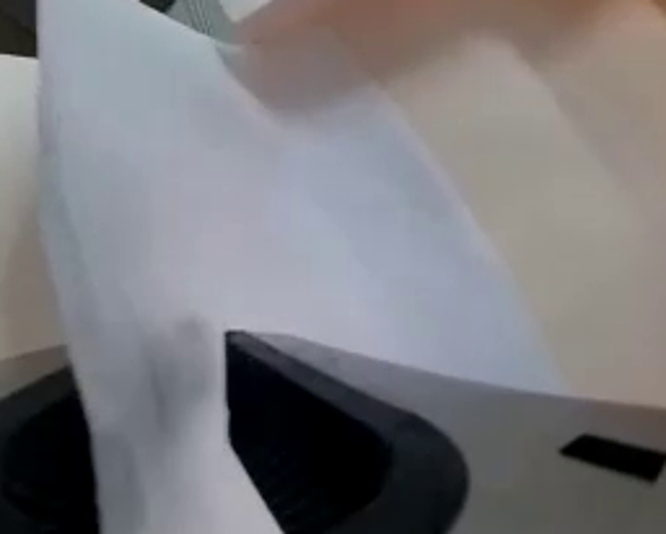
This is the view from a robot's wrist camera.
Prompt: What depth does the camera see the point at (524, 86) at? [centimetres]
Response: That's 19.7 cm.

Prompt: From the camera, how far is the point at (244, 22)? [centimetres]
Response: Roughly 16.7 cm.

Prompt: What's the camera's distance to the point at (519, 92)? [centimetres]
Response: Close to 19.8 cm.

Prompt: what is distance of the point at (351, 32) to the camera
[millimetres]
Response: Maybe 204 mm.

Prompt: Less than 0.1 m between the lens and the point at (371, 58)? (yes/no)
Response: No

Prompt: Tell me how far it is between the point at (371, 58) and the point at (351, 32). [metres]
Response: ~0.020 m

